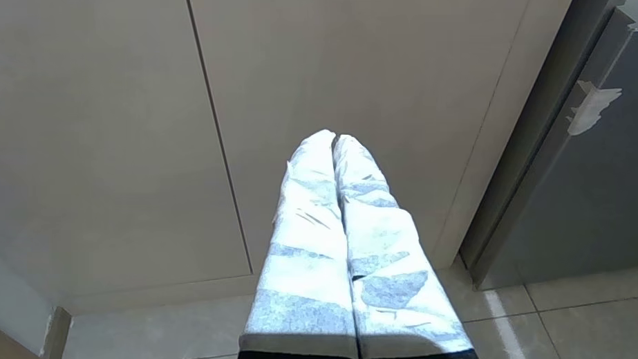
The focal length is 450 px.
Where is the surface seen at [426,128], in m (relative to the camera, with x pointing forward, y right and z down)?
(0.811, 0.189, -0.091)

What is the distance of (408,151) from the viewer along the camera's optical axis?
85.3 cm

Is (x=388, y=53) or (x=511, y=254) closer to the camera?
(x=388, y=53)

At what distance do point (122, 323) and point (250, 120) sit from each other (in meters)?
0.788

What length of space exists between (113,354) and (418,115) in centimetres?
97.9

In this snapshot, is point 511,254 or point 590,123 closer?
point 590,123

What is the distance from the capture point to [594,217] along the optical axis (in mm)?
970

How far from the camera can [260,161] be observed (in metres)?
0.820

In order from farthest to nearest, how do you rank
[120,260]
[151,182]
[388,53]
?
1. [120,260]
2. [151,182]
3. [388,53]

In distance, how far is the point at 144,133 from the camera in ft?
2.398

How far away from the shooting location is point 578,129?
2.413ft

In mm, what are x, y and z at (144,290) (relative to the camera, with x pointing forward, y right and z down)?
(1153, -456, 290)

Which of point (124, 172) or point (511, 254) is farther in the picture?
point (511, 254)

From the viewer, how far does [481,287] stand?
1178 mm

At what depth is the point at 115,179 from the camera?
2.658 feet

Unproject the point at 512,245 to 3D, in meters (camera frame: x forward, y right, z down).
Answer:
(1.021, 0.426, 0.146)

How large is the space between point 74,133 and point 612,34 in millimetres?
812

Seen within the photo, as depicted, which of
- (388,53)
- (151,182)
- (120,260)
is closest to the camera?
(388,53)

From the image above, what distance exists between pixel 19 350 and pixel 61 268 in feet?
0.640

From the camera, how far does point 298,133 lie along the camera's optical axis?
762 millimetres

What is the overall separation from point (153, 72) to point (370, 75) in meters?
0.326

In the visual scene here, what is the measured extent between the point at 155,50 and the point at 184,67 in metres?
0.047

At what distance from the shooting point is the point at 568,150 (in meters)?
0.774
